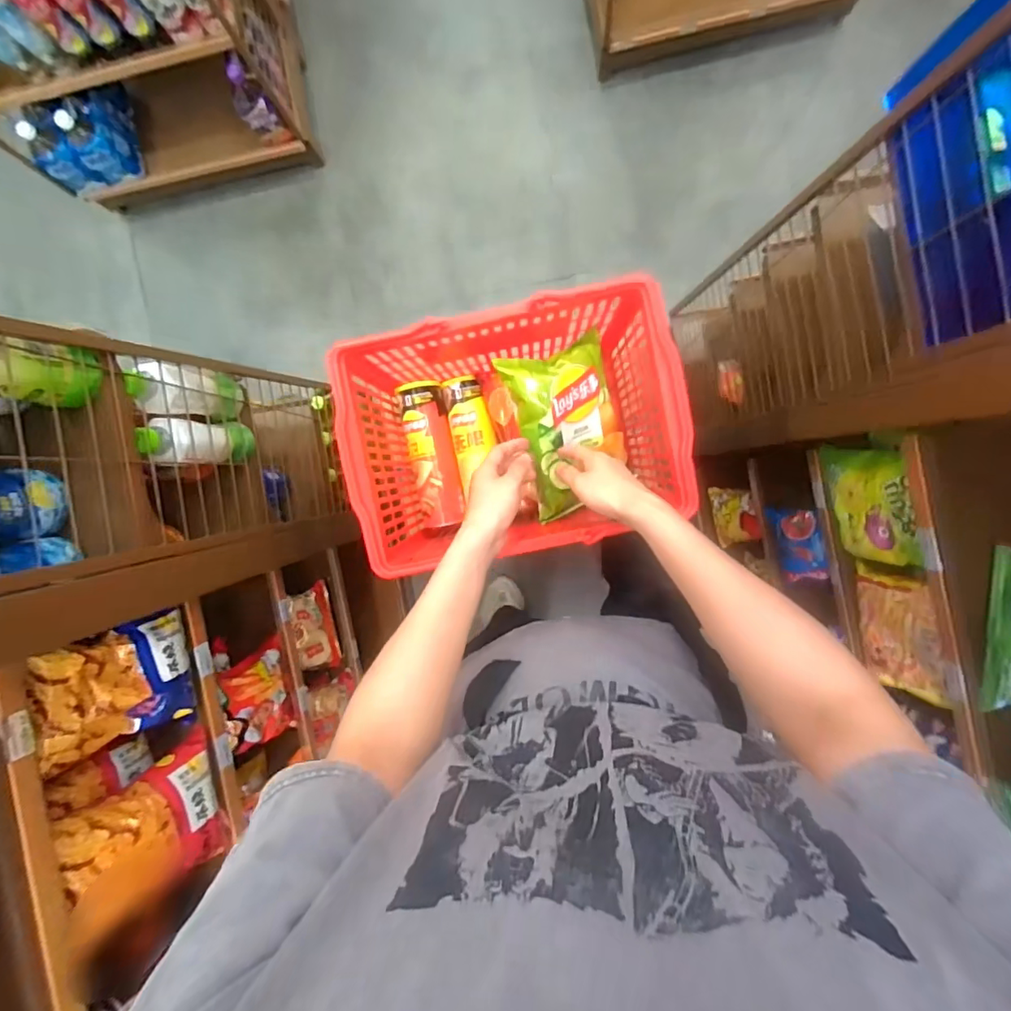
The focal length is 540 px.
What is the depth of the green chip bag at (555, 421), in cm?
74.6
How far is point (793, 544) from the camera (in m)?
1.014
